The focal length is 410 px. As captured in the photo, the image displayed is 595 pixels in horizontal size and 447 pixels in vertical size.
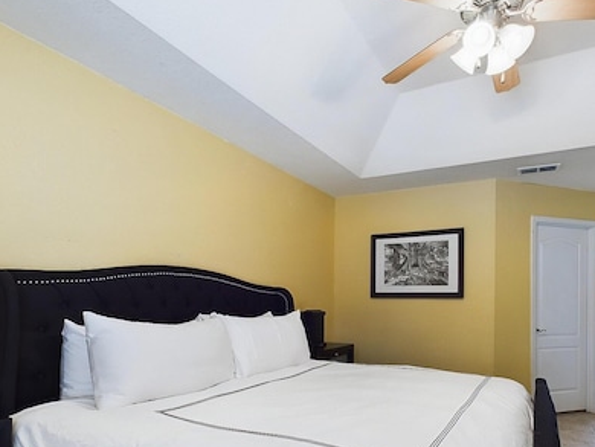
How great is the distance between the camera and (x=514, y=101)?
311 centimetres

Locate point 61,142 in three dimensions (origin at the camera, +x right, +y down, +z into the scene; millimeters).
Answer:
(-1173, -385, 2301)

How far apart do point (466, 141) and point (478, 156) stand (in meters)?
0.16

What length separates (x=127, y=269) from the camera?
243cm

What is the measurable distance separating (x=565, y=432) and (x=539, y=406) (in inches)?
88.0

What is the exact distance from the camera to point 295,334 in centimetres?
285

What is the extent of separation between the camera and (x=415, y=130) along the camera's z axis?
11.8ft

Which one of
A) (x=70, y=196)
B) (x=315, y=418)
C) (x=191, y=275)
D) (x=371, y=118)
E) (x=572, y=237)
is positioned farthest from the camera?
(x=572, y=237)

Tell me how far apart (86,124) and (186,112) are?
64 cm

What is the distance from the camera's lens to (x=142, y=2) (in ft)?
6.42

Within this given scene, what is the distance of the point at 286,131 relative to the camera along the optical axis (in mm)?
3001

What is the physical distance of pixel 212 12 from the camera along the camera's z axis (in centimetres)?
218

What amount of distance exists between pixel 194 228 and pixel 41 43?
124cm

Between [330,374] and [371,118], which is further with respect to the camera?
[371,118]

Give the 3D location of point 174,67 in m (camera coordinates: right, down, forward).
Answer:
(-0.62, -0.78, 2.34)

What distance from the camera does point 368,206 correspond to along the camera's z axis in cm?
448

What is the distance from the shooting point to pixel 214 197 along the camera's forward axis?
312 centimetres

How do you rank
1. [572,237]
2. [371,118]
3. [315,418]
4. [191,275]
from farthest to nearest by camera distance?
[572,237] > [371,118] > [191,275] > [315,418]

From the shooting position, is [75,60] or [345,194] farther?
[345,194]

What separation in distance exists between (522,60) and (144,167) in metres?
2.66

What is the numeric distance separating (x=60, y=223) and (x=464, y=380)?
7.59 ft

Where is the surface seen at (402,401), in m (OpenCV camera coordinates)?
(0.48, 0.82, 1.77)

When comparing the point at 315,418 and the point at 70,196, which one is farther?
the point at 70,196
